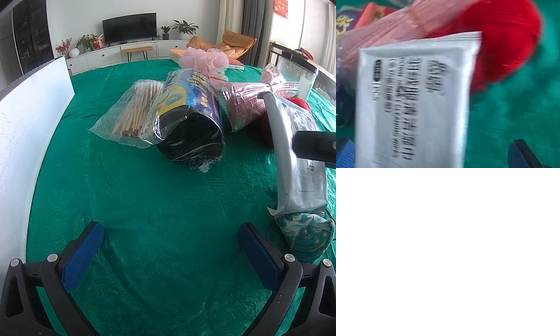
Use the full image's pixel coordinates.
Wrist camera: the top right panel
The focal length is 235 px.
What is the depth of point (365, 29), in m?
0.174
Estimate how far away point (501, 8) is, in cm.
15.1
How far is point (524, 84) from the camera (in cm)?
17.3
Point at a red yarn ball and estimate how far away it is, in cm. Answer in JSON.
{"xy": [500, 33], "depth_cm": 14.7}
